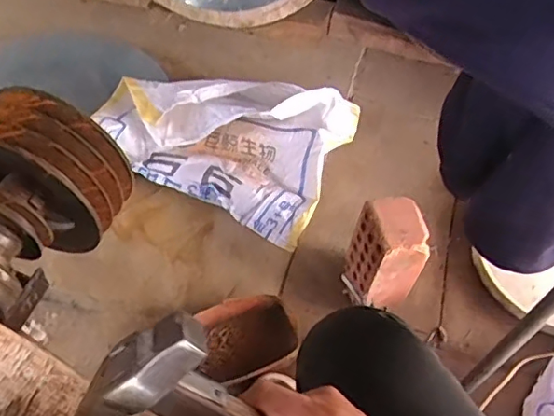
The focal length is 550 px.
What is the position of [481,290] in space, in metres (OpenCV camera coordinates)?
(0.389, 0.157, 1.039)

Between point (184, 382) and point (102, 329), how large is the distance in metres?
0.681

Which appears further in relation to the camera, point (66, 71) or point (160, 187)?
point (66, 71)

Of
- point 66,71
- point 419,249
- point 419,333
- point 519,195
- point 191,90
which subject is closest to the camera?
point 519,195

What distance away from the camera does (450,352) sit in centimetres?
96.1

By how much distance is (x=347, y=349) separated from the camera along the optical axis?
49.9 cm

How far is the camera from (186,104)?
43.42 inches

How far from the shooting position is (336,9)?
1.333 m

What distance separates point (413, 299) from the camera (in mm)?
1054

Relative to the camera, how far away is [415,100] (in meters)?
1.318

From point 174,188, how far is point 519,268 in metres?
0.698

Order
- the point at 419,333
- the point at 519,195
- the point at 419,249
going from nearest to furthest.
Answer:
the point at 519,195
the point at 419,249
the point at 419,333

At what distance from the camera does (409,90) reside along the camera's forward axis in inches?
52.20

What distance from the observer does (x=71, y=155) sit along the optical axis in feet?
1.948

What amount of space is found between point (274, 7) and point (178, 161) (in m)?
0.412

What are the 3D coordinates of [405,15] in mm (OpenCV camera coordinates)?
(86, -130, 369)

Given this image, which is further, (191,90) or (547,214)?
(191,90)

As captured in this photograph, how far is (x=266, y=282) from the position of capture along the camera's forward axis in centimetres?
100.4

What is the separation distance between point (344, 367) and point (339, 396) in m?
0.154

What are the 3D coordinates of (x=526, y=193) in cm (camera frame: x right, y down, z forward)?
(21.8, -1.3, 47.7)

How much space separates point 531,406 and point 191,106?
2.685 ft

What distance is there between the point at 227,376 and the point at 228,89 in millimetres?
580

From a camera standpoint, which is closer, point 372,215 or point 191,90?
point 372,215
